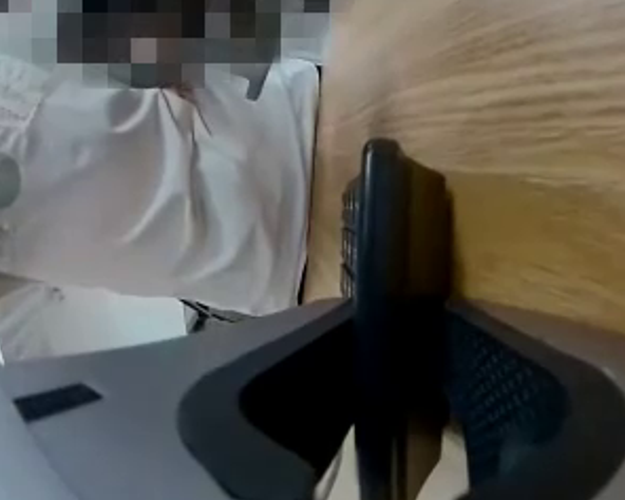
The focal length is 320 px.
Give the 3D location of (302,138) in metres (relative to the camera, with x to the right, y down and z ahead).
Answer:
(-0.016, -0.136, 0.387)

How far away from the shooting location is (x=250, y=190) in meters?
0.411

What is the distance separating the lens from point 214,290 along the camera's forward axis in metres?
0.486

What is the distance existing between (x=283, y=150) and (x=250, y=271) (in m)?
0.174

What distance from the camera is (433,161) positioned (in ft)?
0.383

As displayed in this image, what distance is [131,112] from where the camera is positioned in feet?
1.224

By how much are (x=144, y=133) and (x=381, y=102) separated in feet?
1.106

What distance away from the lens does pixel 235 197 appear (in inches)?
16.27

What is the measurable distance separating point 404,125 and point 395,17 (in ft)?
0.223

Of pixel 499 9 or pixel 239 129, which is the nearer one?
pixel 499 9

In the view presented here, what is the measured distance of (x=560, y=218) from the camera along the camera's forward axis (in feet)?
0.199

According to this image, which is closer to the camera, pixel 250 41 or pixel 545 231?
pixel 545 231

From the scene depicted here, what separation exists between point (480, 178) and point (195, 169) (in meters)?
0.378

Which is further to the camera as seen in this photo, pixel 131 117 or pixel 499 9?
pixel 131 117

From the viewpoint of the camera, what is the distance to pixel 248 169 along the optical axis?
0.403 metres

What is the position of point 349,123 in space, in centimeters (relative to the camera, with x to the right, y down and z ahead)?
(2.6, -9.8, 23.7)

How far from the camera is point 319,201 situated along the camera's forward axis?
0.362 m

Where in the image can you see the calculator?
(383, 243)
